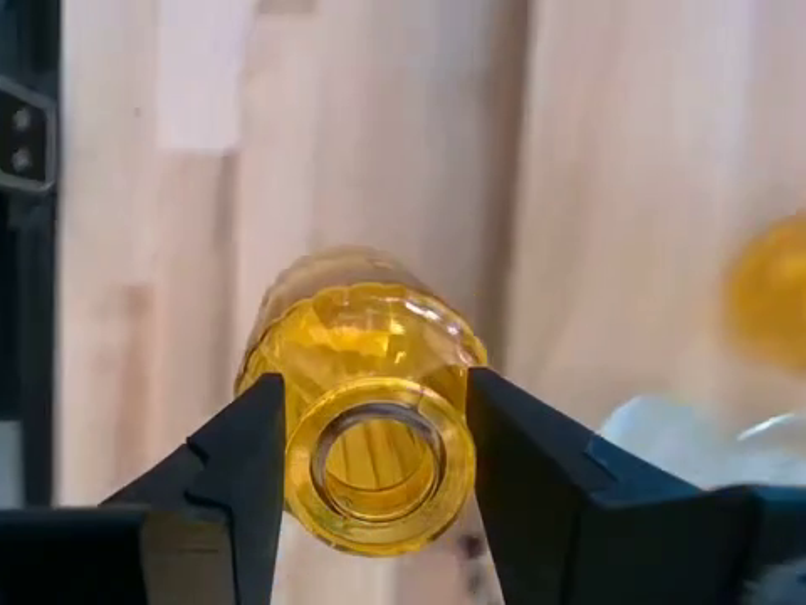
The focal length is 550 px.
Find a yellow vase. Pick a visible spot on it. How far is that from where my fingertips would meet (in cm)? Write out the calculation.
Where the fingertips would meet: at (375, 397), depth: about 10.9 cm
Yellow vase: at (788, 291), depth: about 22.7 cm
Ahead = object depth - fingertip depth = 22.7 - 10.9 = 11.8 cm
Right of the fingertips: about 18.4 cm
Down from the fingertips: about -2.4 cm
Distance = sqrt(ahead^2 + right^2 + down^2) = sqrt(11.8^2 + 18.4^2 + (-2.4)^2) = 22.0 cm
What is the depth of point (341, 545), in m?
0.10
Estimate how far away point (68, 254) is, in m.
0.29
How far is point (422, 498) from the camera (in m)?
0.10
